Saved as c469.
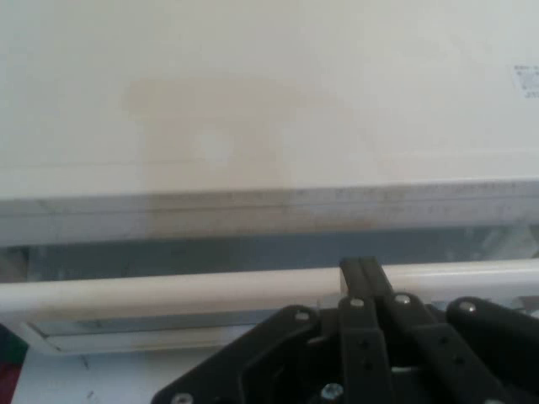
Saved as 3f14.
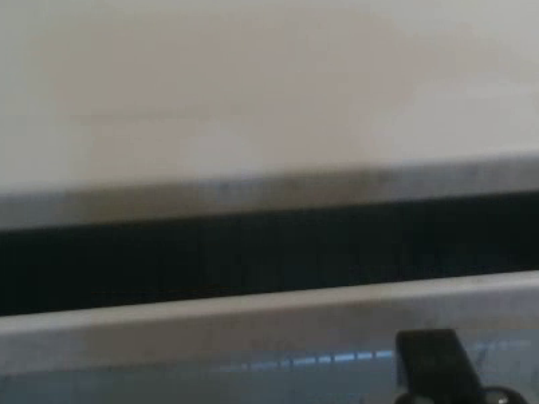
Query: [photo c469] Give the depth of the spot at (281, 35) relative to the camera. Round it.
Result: Somewhere near 33 cm.
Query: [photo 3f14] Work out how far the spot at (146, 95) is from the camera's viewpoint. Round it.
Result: 20 cm or so.
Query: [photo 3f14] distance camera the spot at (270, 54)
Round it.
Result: The camera is 21 cm from the spot at (270, 54).
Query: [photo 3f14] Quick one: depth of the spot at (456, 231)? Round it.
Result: The spot at (456, 231) sits about 21 cm away.
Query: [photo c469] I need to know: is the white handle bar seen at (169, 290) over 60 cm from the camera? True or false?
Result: False
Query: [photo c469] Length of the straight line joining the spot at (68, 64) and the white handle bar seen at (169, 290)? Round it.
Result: Roughly 16 cm.
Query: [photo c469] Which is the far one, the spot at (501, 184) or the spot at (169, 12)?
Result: The farther one is the spot at (169, 12).
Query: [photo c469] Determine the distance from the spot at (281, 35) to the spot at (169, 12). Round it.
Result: Looks like 8 cm.
